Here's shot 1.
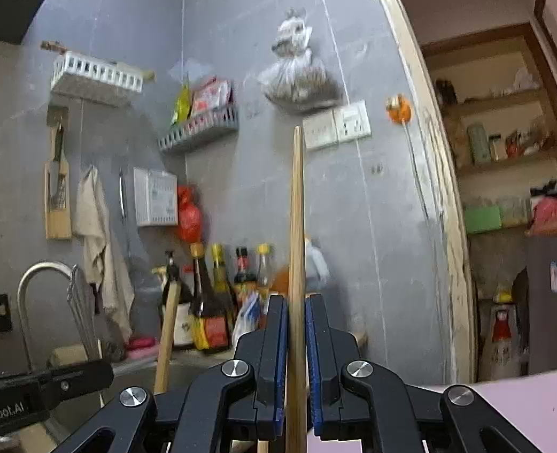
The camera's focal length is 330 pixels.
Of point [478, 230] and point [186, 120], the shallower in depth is point [186, 120].
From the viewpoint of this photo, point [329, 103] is 76.7 centimetres away.
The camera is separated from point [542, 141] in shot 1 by 144.3 centimetres.
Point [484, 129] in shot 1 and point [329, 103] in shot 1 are 146.7 centimetres apart.
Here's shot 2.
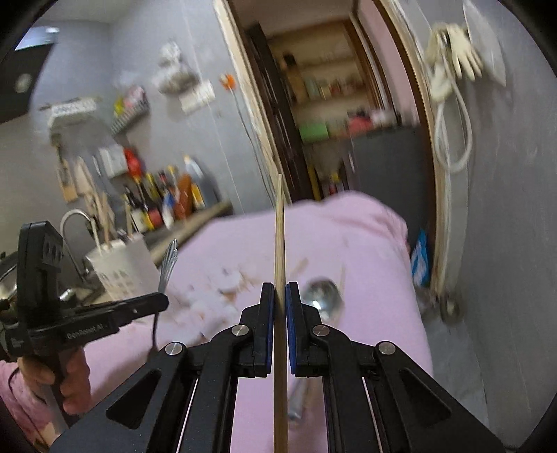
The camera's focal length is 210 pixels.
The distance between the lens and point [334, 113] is 178.7 centimetres.
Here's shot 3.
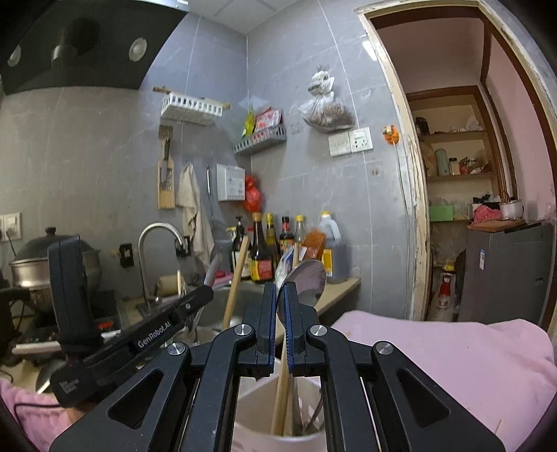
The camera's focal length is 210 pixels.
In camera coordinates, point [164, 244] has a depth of 74.5 centimetres.
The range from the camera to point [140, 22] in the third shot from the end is 93.8 centimetres.
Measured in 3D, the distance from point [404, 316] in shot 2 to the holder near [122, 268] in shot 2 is 35.0 centimetres.
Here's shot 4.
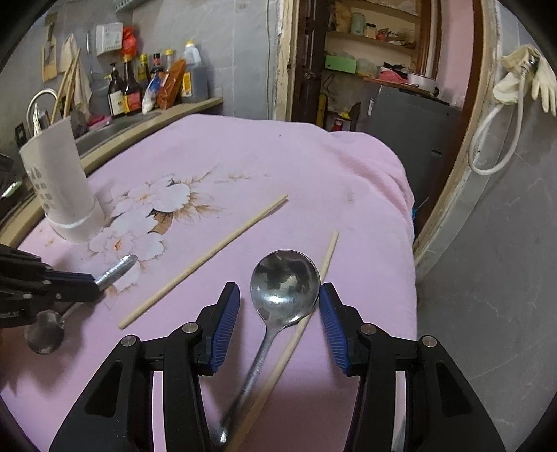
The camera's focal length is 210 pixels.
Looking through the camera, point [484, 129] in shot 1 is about 166.0 centimetres away.
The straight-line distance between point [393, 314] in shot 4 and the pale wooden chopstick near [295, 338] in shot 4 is 7.1 centimetres.
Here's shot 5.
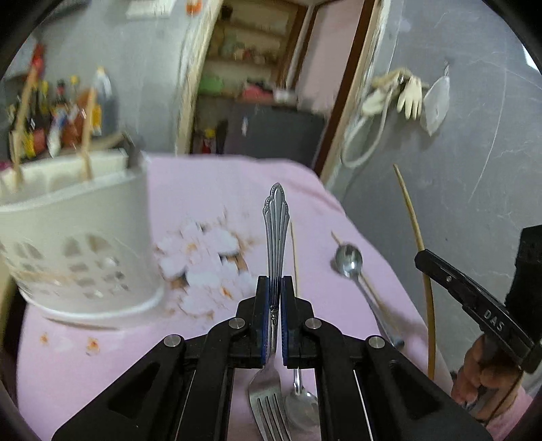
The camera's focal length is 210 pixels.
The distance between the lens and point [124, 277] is 11.7 centimetres.
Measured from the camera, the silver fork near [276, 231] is 13.2 centimetres away.
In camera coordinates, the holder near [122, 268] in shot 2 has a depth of 24.1 centimetres.
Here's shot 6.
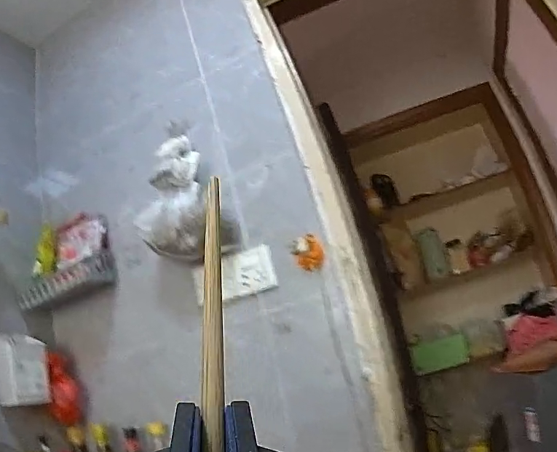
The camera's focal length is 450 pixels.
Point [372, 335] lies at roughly 79.6 centimetres from the camera.
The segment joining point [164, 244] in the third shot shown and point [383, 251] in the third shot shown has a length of 80.7 centimetres.
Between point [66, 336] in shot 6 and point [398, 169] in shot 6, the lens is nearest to point [66, 336] in shot 6.
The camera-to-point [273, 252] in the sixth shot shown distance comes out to 89.1 centimetres.
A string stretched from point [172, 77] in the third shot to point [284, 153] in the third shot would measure 67.0 centimetres.
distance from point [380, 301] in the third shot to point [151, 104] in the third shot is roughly 119.6 centimetres
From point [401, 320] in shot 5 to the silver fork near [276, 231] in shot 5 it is 21.8 centimetres.
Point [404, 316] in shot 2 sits 17.0 centimetres from the camera.
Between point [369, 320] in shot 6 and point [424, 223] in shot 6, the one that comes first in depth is point [369, 320] in shot 6.
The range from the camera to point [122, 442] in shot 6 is 89.6 centimetres.
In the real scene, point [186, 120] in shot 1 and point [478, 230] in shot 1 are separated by 157.0 centimetres, point to point.
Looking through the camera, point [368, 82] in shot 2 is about 147.8 centimetres away.
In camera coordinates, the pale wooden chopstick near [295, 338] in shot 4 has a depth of 11.6 centimetres.
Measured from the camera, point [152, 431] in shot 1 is 6.6 centimetres away.
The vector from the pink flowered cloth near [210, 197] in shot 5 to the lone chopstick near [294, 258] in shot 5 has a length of 17.1 centimetres.
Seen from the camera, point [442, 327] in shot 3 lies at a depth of 29.1 centimetres.
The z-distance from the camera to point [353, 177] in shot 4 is 24.7 centimetres.
